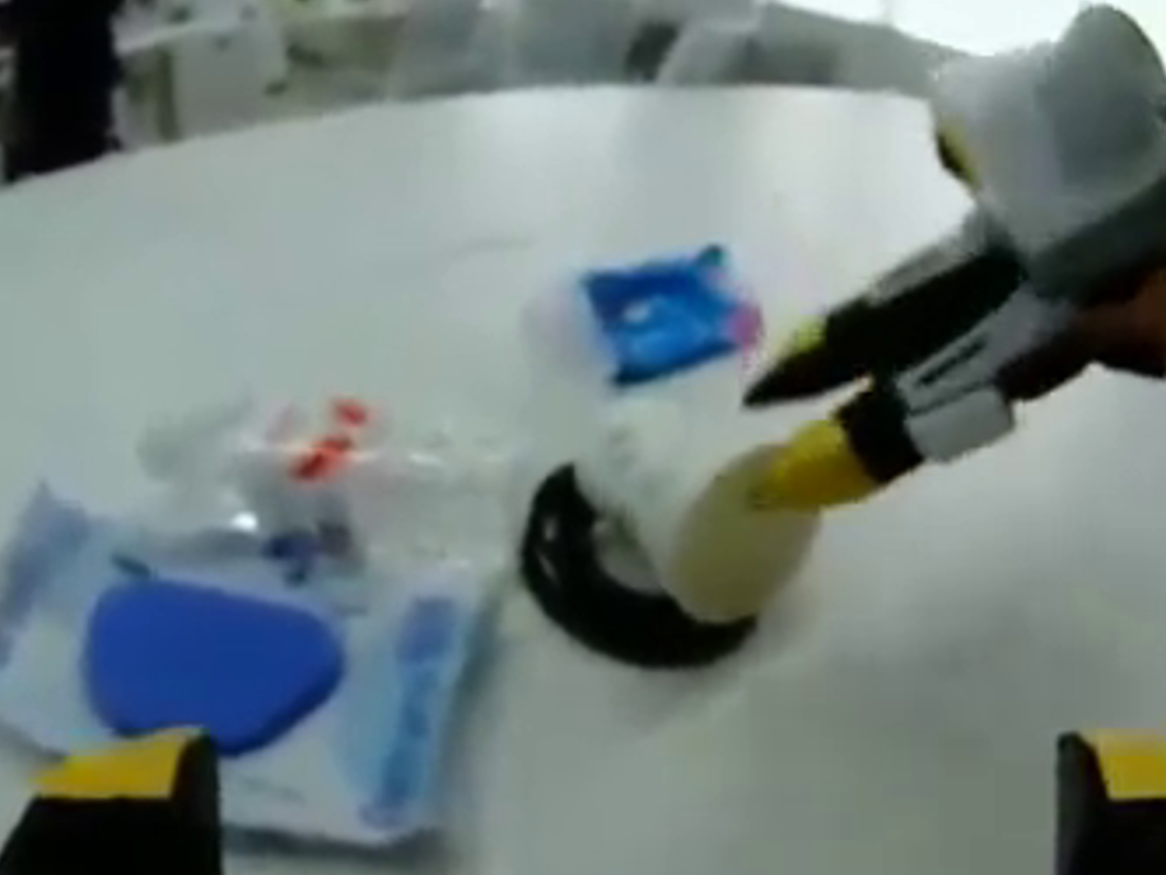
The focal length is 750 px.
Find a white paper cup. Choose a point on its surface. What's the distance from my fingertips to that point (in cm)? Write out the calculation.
Where the fingertips would meet: at (618, 715), depth ≈ 12.4 cm
White paper cup: at (660, 474), depth ≈ 25.9 cm
Forward = object depth - fingertip depth = 25.9 - 12.4 = 13.5 cm
Right of the fingertips ≈ 1.2 cm
Down from the fingertips ≈ -3.5 cm
Straight-line distance = √(forward² + right² + down²) = √(13.5² + 1.2² + (-3.5)²) = 14.0 cm
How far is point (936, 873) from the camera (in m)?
0.20
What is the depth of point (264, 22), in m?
2.44
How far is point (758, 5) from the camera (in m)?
2.56
